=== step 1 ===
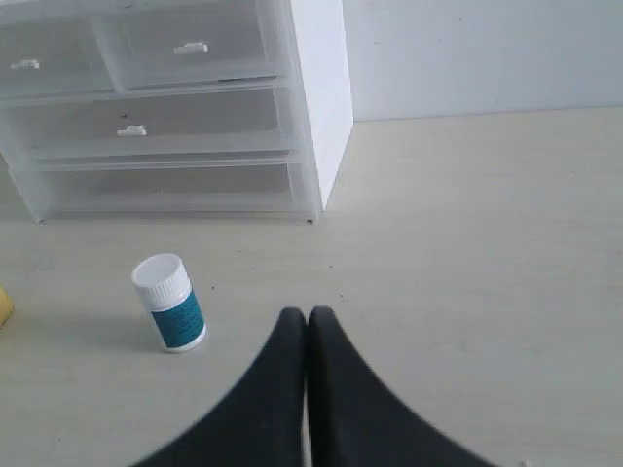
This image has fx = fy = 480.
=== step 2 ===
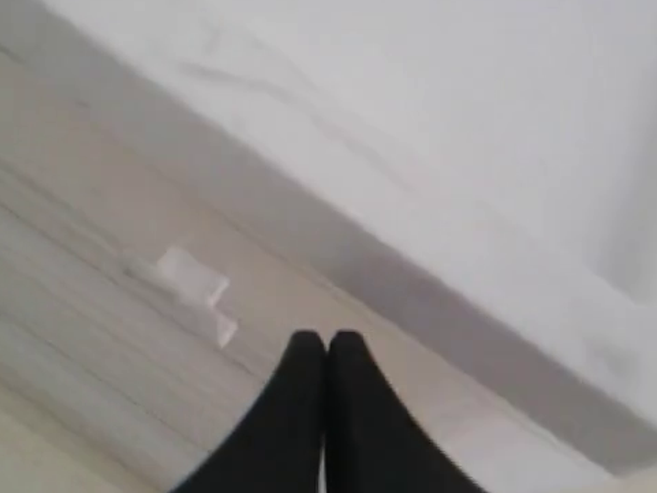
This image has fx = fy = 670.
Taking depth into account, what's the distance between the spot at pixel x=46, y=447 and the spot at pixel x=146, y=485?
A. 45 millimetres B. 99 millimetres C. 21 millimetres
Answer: A
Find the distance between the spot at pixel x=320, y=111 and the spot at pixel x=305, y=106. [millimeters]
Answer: 3 millimetres
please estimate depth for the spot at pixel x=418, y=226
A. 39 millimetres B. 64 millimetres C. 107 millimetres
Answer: C
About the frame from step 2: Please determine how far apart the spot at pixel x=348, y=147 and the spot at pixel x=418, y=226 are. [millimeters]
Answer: 17 millimetres
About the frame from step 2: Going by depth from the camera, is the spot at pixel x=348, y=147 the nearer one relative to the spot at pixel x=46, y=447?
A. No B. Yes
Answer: B
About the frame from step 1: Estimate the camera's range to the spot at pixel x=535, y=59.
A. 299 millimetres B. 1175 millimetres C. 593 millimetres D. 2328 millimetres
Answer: C
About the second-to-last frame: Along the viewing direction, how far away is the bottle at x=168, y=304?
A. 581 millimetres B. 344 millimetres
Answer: B
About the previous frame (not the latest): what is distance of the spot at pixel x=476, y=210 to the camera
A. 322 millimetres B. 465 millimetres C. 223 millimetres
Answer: B
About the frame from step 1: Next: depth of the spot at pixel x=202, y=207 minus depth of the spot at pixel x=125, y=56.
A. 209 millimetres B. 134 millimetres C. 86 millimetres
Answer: C
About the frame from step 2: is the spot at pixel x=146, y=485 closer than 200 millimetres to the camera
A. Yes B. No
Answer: B
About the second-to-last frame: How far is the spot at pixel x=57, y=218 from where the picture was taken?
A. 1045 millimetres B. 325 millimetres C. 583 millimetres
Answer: C
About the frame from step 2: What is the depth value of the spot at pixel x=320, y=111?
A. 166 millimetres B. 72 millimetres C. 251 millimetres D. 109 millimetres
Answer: D
